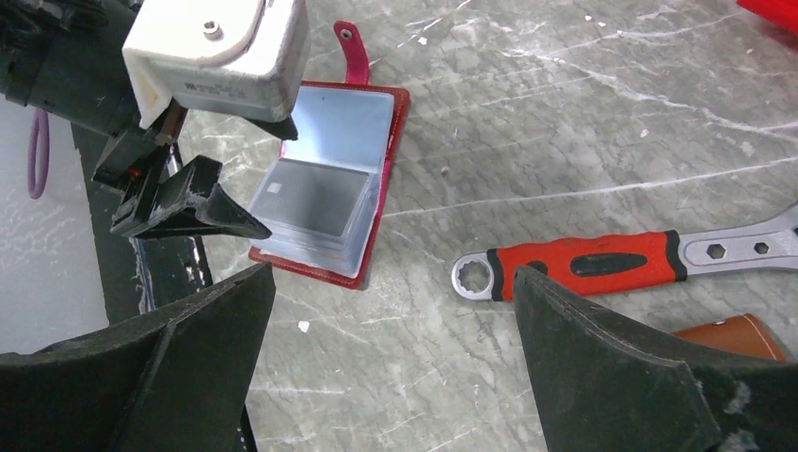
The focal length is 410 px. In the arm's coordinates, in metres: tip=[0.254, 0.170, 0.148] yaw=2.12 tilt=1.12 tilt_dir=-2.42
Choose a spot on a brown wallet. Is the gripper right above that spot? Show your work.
Brown wallet: at (738, 334)
Spot straight below the gripper: (466, 293)
Error right in the image ≈ 0.143 m
Error up in the image ≈ -0.025 m
Image right, in the arm's axes = (cos(yaw), sin(yaw)) = (cos(2.12), sin(2.12)) = (-0.522, 0.853)
Image up, in the arm's axes = (-sin(yaw), cos(yaw)) = (-0.853, -0.522)
Move = error right × image right + error up × image up = 0.143 × (-0.522, 0.853) + (-0.025) × (-0.853, -0.522) = (-0.053, 0.135) m
New position = tip + move = (0.254, 0.170) + (-0.053, 0.135) = (0.201, 0.305) m
Distance to move = √((-0.053)² + 0.135²) = 0.145 m
Lined up (within 0.02 m)? 0.145 ≥ 0.02, so no
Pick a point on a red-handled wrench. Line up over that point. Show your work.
Red-handled wrench: at (608, 264)
Spot straight below the gripper: (466, 293)
Error right in the image ≈ 0.086 m
Error up in the image ≈ 0.014 m
Image right, in the arm's axes = (cos(yaw), sin(yaw)) = (cos(2.12), sin(2.12)) = (-0.522, 0.853)
Image up, in the arm's axes = (-sin(yaw), cos(yaw)) = (-0.853, -0.522)
Move = error right × image right + error up × image up = 0.086 × (-0.522, 0.853) + 0.014 × (-0.853, -0.522) = (-0.057, 0.066) m
New position = tip + move = (0.254, 0.170) + (-0.057, 0.066) = (0.197, 0.236) m
Distance to move = √((-0.057)² + 0.066²) = 0.087 m
Already lined up (within 0.02 m)? 0.087 ≥ 0.02, so no
